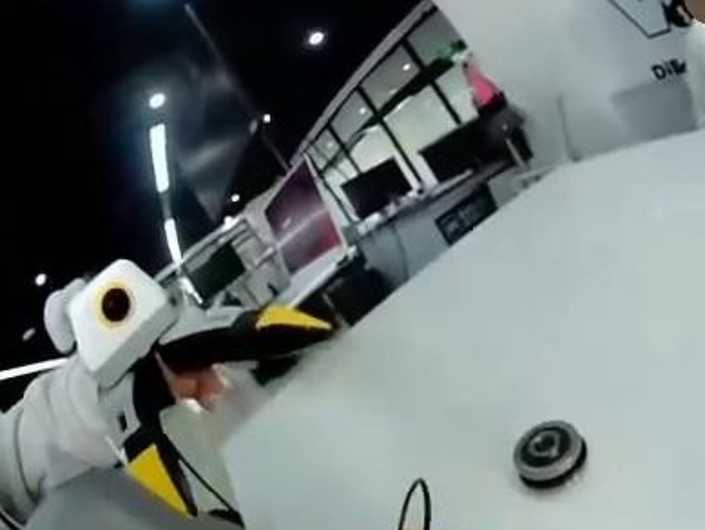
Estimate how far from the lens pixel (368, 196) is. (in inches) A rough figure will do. Depth: 111 inches.
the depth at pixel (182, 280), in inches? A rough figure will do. Approximately 197 inches.
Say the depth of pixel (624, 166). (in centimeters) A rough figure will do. Approximately 68 centimeters.
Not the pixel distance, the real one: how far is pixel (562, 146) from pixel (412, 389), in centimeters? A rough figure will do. Just about 226 centimeters.
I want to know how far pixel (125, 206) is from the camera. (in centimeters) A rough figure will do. Maybe 360 centimeters.
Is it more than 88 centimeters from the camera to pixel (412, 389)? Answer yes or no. no
